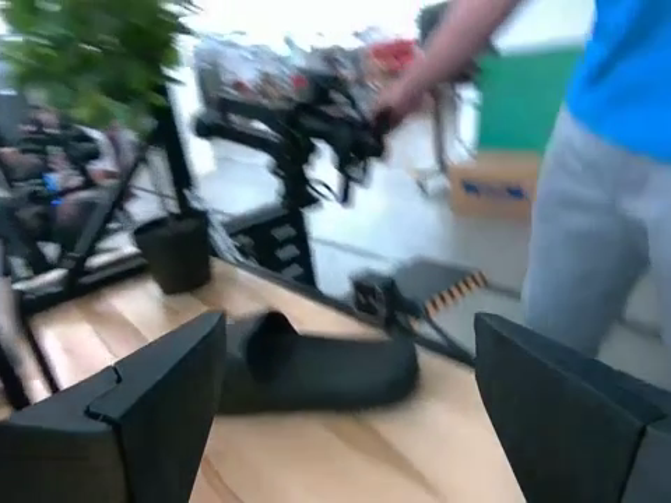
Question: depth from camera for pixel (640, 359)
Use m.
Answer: About 1.530 m

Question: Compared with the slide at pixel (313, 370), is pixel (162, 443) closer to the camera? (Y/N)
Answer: Y

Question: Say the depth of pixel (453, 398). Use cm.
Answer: About 35.8 cm

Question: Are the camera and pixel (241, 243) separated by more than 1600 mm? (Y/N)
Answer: N

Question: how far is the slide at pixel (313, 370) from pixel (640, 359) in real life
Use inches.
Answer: About 61.3 in

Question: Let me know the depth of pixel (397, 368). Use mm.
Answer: About 369 mm

